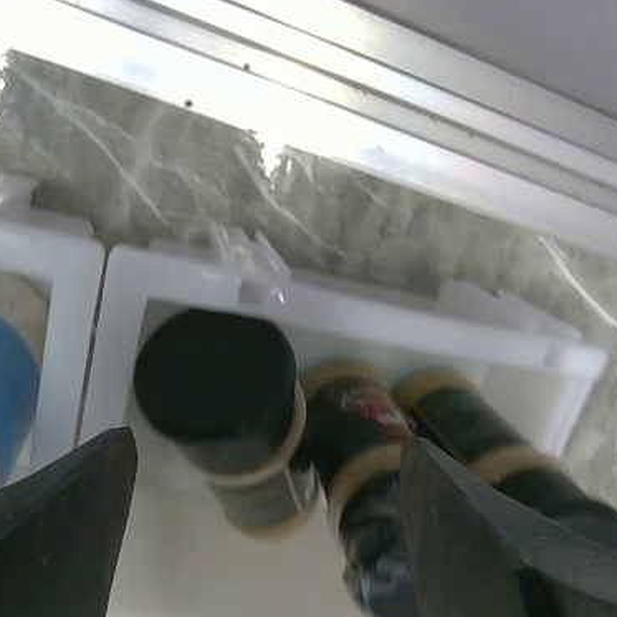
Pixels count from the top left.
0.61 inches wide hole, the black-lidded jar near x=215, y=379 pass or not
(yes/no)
No
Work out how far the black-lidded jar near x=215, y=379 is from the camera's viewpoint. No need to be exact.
17 centimeters
